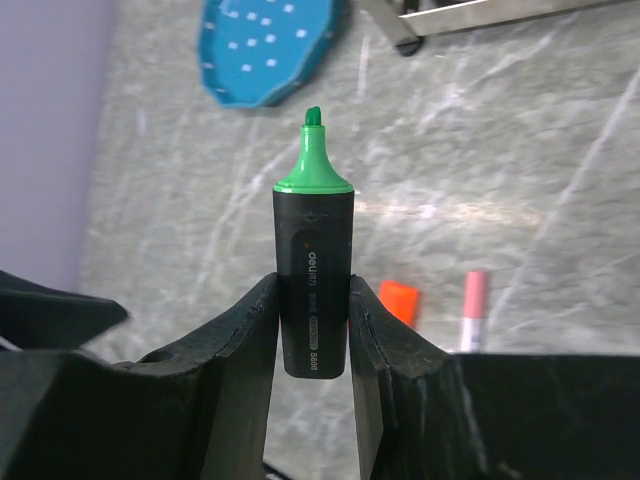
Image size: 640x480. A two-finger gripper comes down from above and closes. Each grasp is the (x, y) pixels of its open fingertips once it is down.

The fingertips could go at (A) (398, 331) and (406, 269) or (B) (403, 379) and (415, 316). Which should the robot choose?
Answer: A

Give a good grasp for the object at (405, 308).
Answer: [[388, 315], [422, 275]]

